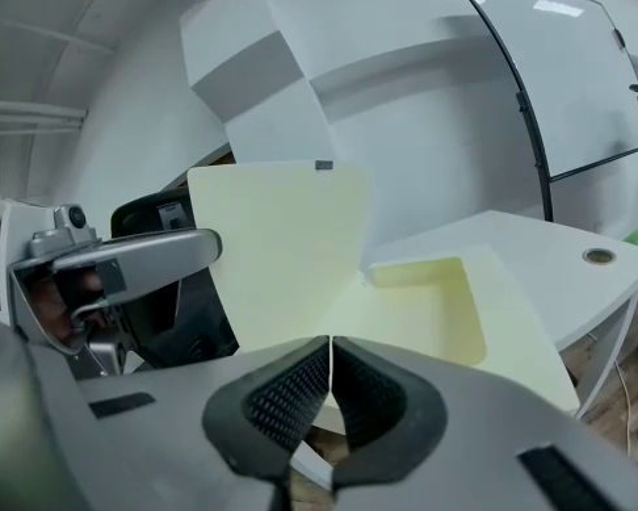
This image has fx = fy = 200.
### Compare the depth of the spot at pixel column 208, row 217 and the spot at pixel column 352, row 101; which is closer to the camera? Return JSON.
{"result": "spot at pixel column 208, row 217"}

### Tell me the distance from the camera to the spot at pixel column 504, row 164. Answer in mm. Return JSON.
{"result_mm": 625}

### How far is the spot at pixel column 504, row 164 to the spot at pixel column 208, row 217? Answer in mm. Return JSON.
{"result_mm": 1110}

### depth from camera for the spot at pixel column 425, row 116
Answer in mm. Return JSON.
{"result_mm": 656}

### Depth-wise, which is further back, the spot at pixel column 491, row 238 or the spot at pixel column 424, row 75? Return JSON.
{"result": "spot at pixel column 424, row 75"}

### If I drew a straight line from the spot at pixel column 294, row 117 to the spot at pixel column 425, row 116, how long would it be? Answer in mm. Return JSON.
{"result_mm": 560}

